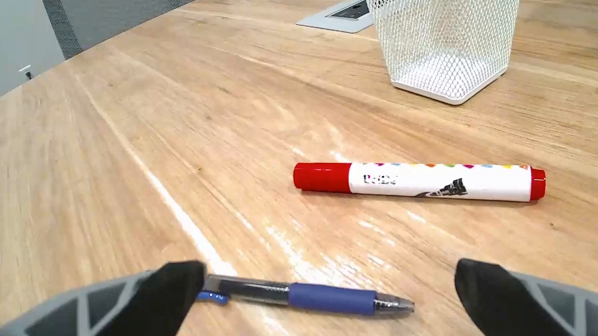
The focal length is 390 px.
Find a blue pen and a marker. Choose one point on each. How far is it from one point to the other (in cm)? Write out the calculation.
Blue pen: pixel (220, 288), depth ≈ 18.3 cm
Marker: pixel (453, 181), depth ≈ 19.6 cm
Gap in the image plane ≈ 12.7 cm
Depth gap = 19.6 - 18.3 = 1.3 cm
Total distance = sqrt(gap in the image plane^2 + depth gap^2) = sqrt(12.7^2 + 1.3^2) = 12.8 cm
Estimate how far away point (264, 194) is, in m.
0.24
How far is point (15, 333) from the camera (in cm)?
6.2
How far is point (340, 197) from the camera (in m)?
0.23
